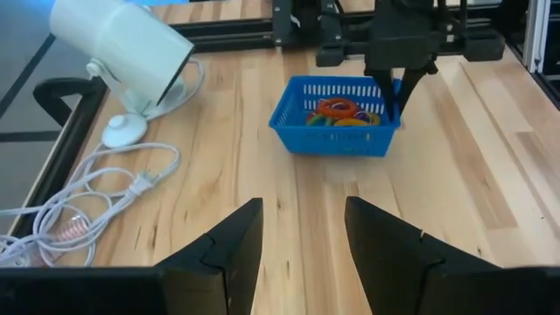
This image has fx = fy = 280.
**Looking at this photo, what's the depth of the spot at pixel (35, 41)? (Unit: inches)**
In this image, the depth of the spot at pixel (35, 41) is roughly 85.1 in.

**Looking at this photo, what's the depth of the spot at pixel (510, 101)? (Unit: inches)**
In this image, the depth of the spot at pixel (510, 101) is roughly 17.1 in.

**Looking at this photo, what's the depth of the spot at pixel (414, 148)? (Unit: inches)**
In this image, the depth of the spot at pixel (414, 148) is roughly 15.6 in.

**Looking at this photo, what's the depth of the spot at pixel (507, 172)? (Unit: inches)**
In this image, the depth of the spot at pixel (507, 172) is roughly 14.4 in.

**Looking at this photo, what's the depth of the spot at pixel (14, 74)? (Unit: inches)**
In this image, the depth of the spot at pixel (14, 74) is roughly 76.5 in.

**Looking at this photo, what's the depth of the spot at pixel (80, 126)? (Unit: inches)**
In this image, the depth of the spot at pixel (80, 126) is roughly 17.1 in.

